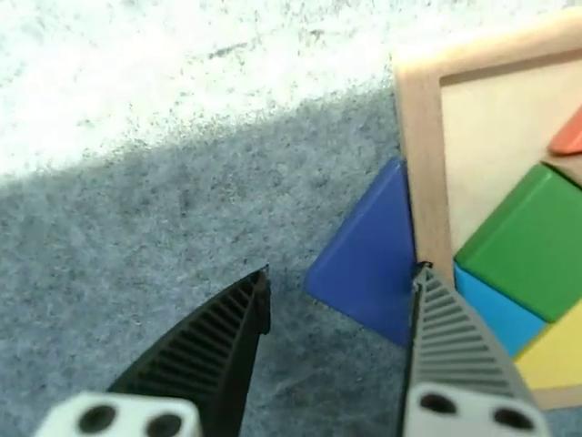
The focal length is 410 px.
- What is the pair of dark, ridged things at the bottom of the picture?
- They are the two fingers of a gripper.
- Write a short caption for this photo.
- A robot gripper reaches toward a blue puzzle piece beside a wooden tray of colourful blocks.
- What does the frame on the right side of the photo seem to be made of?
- It seems to be made of light-coloured wood.
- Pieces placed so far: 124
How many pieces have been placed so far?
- So far, 124 pieces have been placed.
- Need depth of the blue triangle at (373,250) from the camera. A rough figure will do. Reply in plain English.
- From the lens, the blue triangle at (373,250) is about 0.12 meters away.
